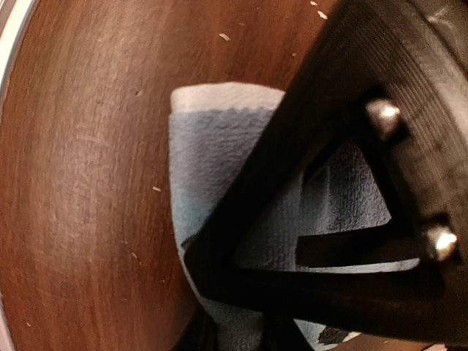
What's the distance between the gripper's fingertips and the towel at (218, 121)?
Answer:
about 74 millimeters
